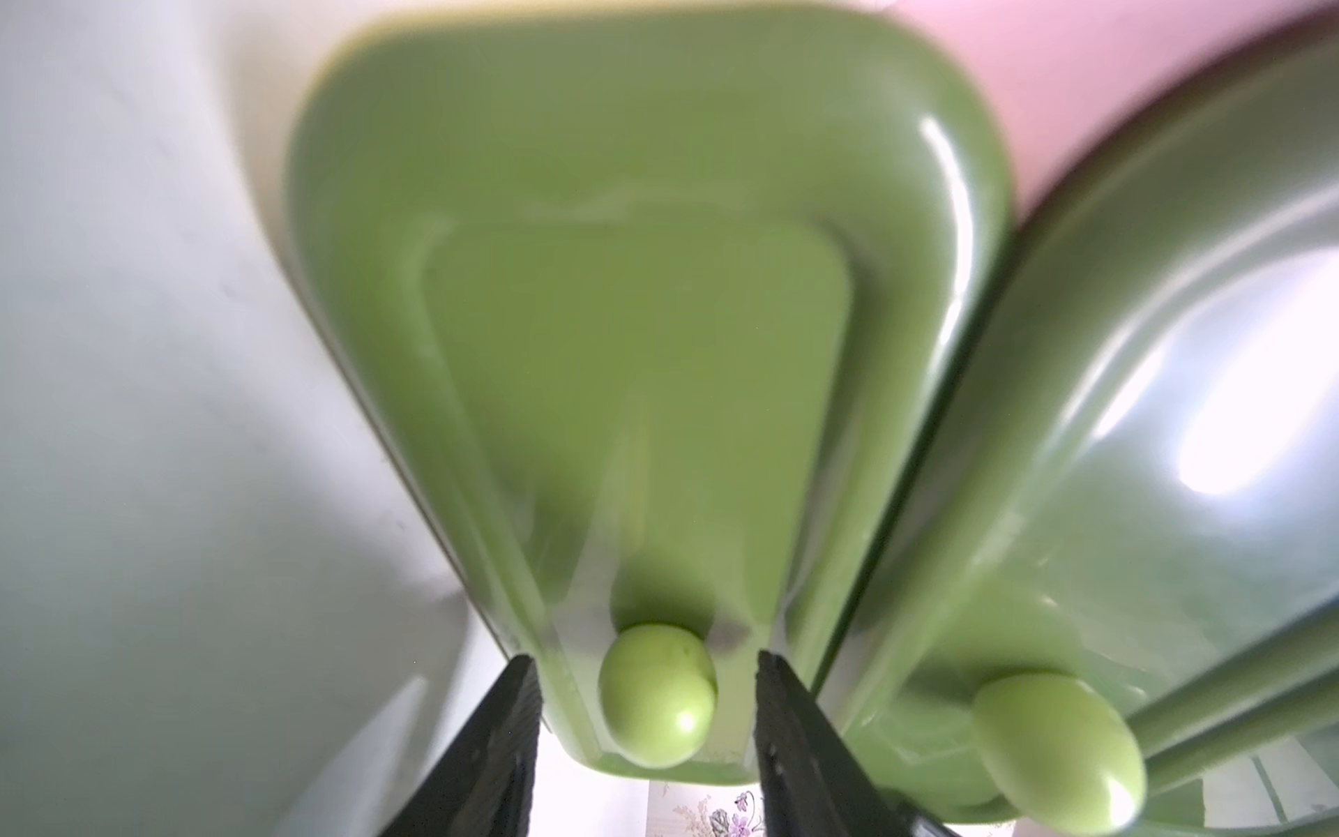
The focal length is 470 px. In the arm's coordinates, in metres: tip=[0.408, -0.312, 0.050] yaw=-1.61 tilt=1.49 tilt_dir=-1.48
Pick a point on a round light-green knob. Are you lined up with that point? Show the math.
Round light-green knob: pixel (657, 672)
Spot straight below the gripper: (663, 678)
Offset right in the image: about -0.004 m
Offset up in the image: about 0.005 m
Image right, in the arm's axes = (cos(yaw), sin(yaw)) = (cos(-1.61), sin(-1.61)) = (-0.039, -0.999)
Image up, in the arm's axes = (-sin(yaw), cos(yaw)) = (0.999, -0.039)
Move = offset right * image right + offset up * image up = -0.004 * (-0.039, -0.999) + 0.005 * (0.999, -0.039) = (0.005, 0.004) m
Target = tip + move = (0.408, -0.312) + (0.005, 0.004) = (0.413, -0.308) m
Length of the move = sqrt(0.005^2 + 0.004^2) = 0.006 m
Lined up (within 0.02 m)? 0.006 < 0.02, so yes
